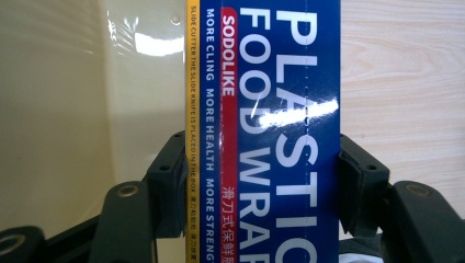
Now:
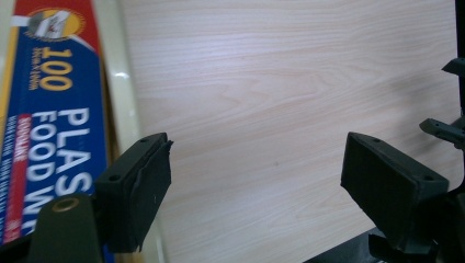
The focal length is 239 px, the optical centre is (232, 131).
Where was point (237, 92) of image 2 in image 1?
[343, 57]
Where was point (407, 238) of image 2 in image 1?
on the gripper
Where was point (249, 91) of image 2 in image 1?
[355, 58]
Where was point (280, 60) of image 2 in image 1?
[392, 31]
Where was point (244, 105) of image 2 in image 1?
[346, 71]
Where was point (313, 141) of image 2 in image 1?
[403, 122]
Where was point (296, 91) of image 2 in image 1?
[400, 66]
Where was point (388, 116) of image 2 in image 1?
out of view
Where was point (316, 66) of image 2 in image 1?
[428, 43]
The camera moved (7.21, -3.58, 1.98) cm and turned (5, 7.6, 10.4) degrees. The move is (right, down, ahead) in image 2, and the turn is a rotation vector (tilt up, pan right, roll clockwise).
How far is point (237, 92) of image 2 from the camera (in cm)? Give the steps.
Match in image 1: (343, 57)
Lens distortion: small
Without the rotation = (343, 57) rotated by (-5, -7.6, -10.4) degrees = (292, 67)
Disparity in x = 292 - 237 = 55 px
Pixels from centre = 292 - 232 = 60 px
Depth = (focal length × move right - pixels from centre × move ahead) / disparity = (239 × 7.21 - 60 × 1.98) / 55 = (1723.19 - 118.8) / 55 = 1604.39 / 55 = 29.2 cm
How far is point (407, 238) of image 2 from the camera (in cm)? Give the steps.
Match in image 1: it moves with the camera, so can't triangulate
Depth ≈ 6.9 cm
